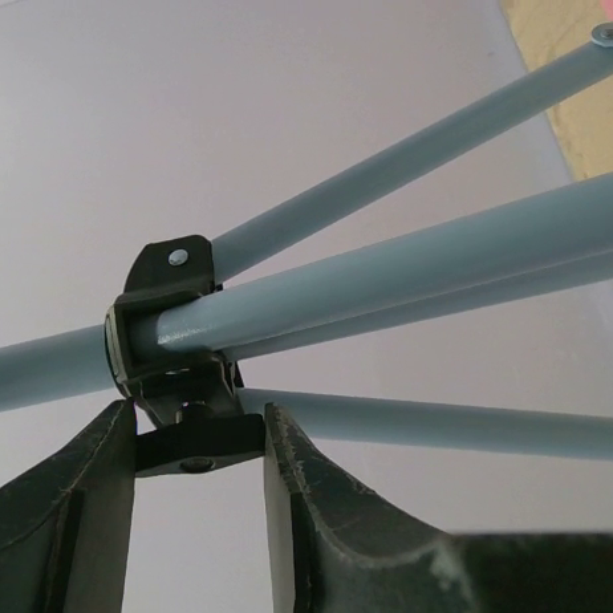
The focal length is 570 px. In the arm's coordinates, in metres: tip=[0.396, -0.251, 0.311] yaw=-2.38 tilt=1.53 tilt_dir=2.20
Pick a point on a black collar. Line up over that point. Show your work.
Black collar: pixel (121, 348)
Spot straight below the gripper: (201, 416)
Error right in the image ≈ -0.018 m
Error up in the image ≈ -0.013 m, ignoring height (the point only appears above the landing spot because of the viewpoint)
Image right, in the arm's axes = (cos(yaw), sin(yaw)) = (cos(-2.38), sin(-2.38)) = (-0.724, -0.690)
Image up, in the arm's axes = (-sin(yaw), cos(yaw)) = (0.690, -0.724)
Move = error right × image right + error up × image up = -0.018 × (-0.724, -0.690) + (-0.013) × (0.690, -0.724) = (0.004, 0.022) m
Target = tip + move = (0.396, -0.251) + (0.004, 0.022) = (0.400, -0.229) m
Length of the move = √(0.004² + 0.022²) = 0.022 m
Already lined up (within 0.02 m)? 0.022 ≥ 0.02, so no
